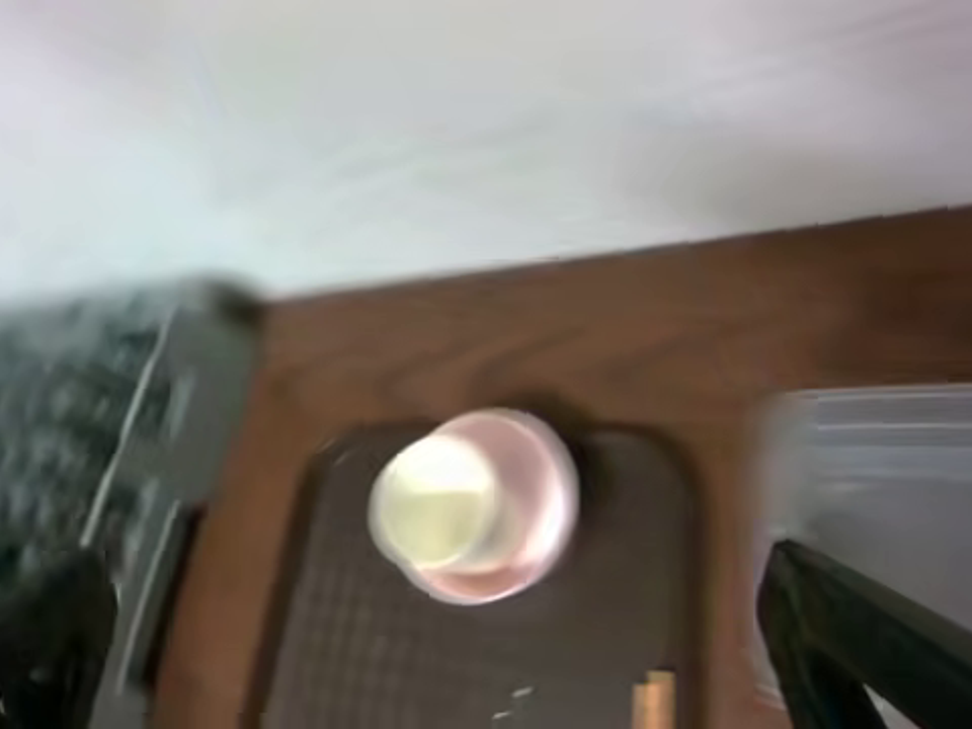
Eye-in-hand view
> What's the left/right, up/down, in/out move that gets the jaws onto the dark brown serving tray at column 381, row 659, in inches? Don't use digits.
left: one inch, down: twelve inches, forward: ten inches
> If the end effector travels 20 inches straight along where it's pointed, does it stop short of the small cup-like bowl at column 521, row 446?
no
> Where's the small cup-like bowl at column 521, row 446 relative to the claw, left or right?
right
